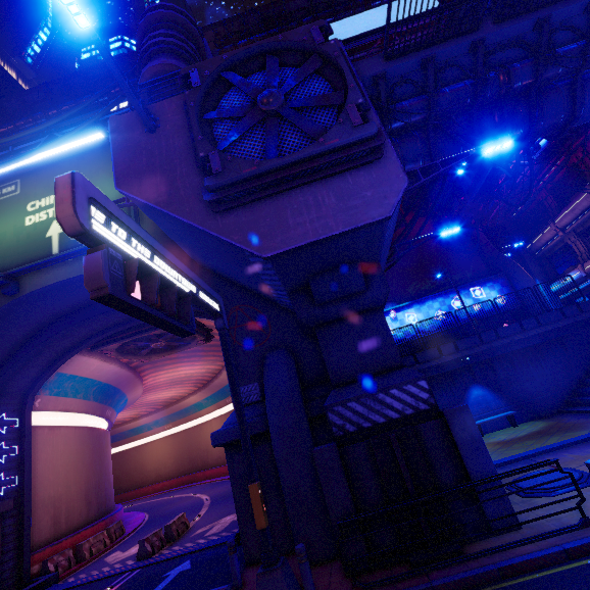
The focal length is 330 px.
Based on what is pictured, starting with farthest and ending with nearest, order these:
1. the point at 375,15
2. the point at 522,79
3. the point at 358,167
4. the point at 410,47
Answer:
the point at 375,15, the point at 522,79, the point at 410,47, the point at 358,167

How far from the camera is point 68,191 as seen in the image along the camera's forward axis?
427 cm

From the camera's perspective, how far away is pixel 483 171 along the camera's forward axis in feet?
68.2

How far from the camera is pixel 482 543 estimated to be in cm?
680

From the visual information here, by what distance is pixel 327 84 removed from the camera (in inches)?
339

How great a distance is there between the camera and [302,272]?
9184mm

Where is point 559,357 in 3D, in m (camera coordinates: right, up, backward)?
(15.04, -3.58, -18.06)

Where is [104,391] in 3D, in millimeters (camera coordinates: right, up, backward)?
(-14776, -7541, -25676)

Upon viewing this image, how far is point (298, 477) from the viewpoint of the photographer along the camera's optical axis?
9.03m

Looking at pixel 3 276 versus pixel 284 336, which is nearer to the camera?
pixel 284 336

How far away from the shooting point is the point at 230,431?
10.7 m

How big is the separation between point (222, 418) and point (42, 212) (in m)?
36.0

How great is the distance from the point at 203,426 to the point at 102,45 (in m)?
48.0

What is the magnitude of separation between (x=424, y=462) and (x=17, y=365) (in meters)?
19.4

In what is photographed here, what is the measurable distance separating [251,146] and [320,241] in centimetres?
300

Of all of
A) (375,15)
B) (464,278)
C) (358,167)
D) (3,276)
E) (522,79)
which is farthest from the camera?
(375,15)

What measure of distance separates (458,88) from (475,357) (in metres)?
14.2

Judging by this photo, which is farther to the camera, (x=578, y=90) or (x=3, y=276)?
(x=3, y=276)

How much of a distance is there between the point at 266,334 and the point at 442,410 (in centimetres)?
660

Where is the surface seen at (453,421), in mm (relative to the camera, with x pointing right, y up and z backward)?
(3868, -3073, -7782)

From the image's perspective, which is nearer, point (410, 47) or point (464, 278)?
point (410, 47)

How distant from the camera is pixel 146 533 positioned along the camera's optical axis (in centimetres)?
2077

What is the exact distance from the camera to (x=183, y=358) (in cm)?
3077
